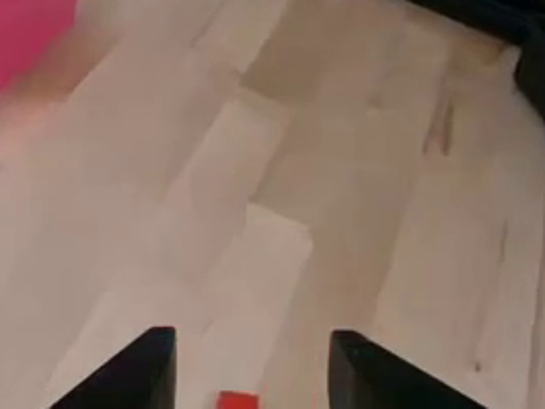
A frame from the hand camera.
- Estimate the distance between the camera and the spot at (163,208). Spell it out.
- sixteen inches
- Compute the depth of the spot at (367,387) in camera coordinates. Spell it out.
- three inches
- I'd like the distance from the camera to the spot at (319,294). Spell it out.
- fifteen inches
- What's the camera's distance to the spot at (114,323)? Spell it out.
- thirteen inches
